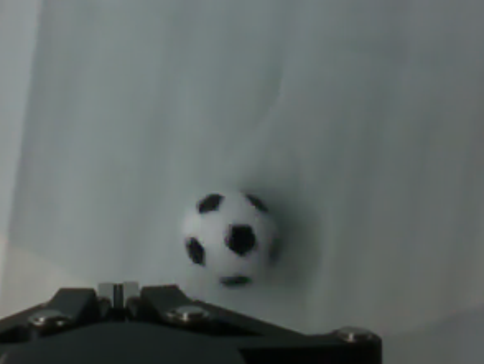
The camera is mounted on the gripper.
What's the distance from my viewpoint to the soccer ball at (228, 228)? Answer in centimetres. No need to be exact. 29 centimetres
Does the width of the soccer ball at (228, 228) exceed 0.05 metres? No
